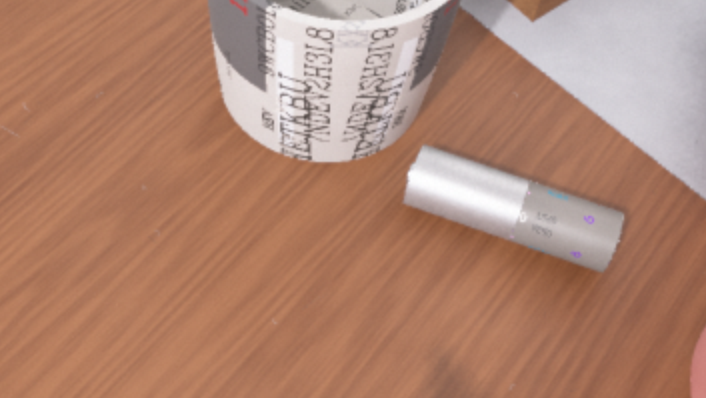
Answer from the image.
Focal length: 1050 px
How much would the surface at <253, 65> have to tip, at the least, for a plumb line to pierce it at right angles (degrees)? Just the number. 86
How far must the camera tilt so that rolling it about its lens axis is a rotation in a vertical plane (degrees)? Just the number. 56
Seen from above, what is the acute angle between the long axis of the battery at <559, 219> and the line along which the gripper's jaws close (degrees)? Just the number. 18
